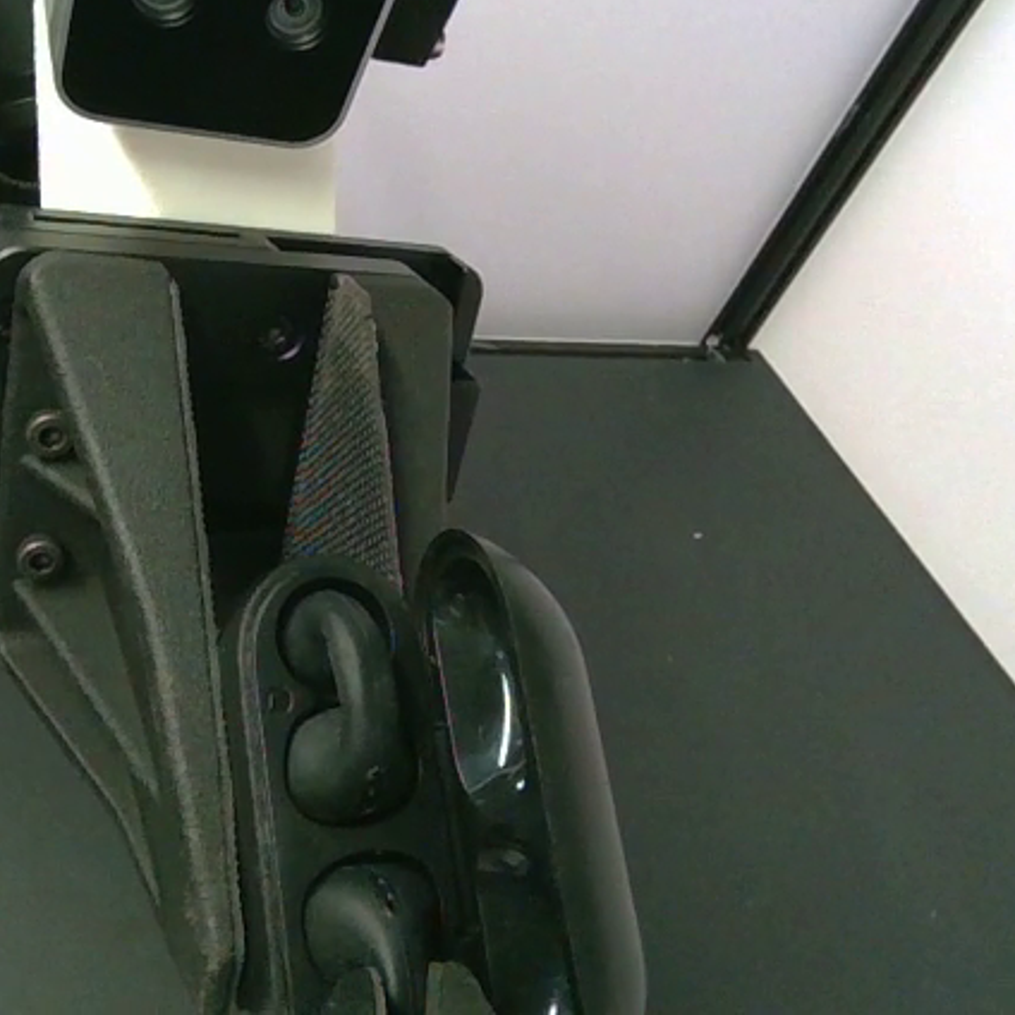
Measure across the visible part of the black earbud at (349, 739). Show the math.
True size ≈ 2.6 cm
Opposite edges: (342, 591), (354, 823)
Size in the image = √((354 - 342)² + (823 - 591)²) = 232 px
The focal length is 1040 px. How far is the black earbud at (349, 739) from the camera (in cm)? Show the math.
Distance = focal length · true size / size in the image = 1040 · 2.6 / 232 = 11.7 cm
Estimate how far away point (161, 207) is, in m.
0.157
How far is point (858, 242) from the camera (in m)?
0.852
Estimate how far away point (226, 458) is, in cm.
15.5
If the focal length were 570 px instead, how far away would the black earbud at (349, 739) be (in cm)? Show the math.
Distance = focal length · true size / size in the image = 570 · 2.6 / 232 = 6.4 cm
